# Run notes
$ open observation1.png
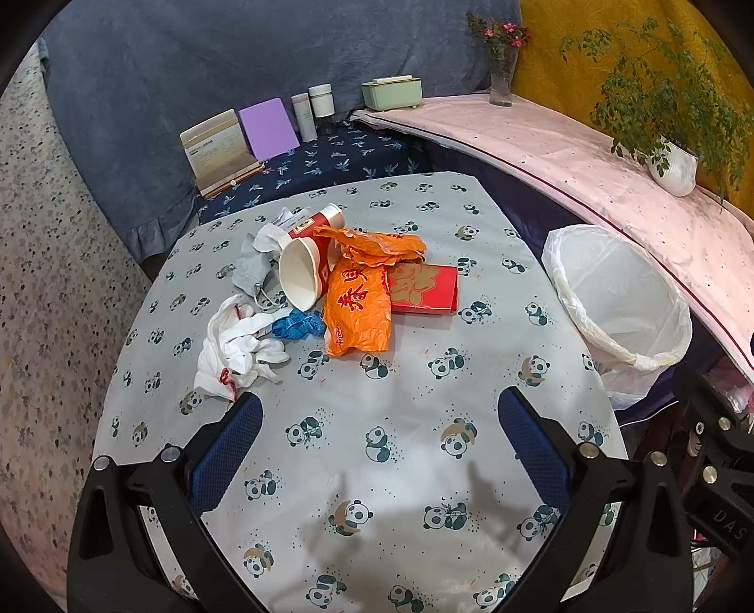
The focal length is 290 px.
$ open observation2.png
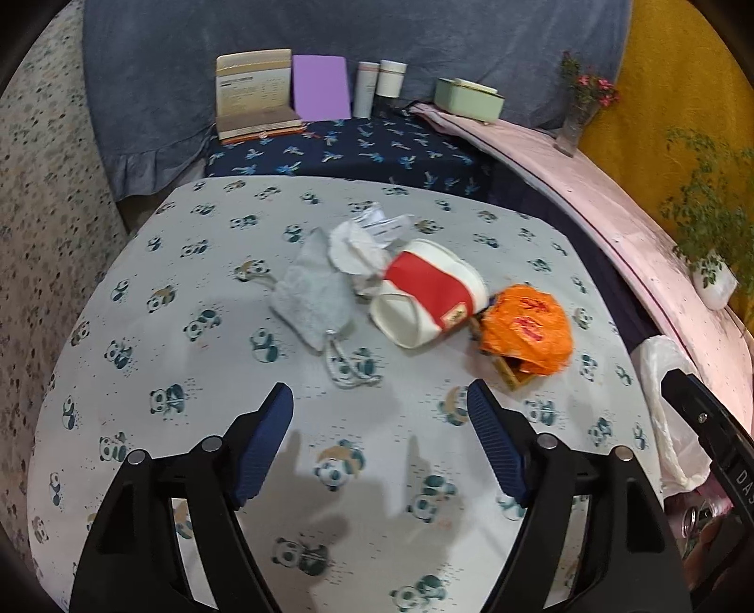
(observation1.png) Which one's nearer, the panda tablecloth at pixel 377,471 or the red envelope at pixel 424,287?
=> The panda tablecloth.
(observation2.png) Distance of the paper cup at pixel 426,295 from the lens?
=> 22.4cm.
